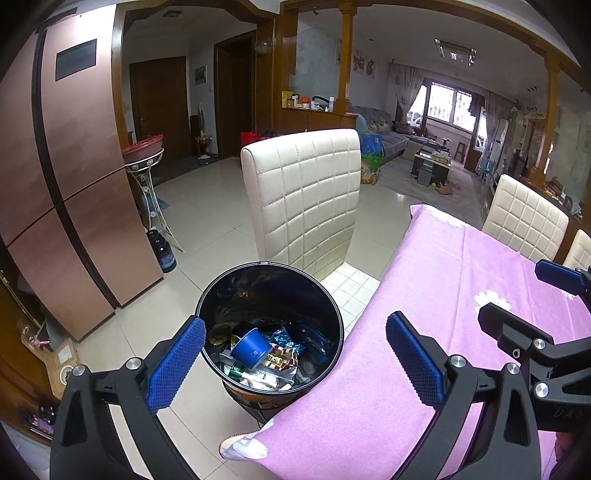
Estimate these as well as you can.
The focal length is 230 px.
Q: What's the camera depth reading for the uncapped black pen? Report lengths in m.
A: I can't tell, because I don't see any uncapped black pen.
Q: What distance is the black round trash bin from the camera at? Report lengths in m.
A: Its depth is about 0.35 m.
Q: Tell me the distance from the viewpoint to the cream quilted chair at [306, 199]. Report lengths in m.
A: It's about 0.54 m away.
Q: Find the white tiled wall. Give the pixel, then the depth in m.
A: This image doesn't seem to have a white tiled wall in it.
Q: Locate the plant stand with one point.
A: [147, 166]
Q: which is nearer, the blue paper cup or point [443, 170]
A: The closer one is the blue paper cup.
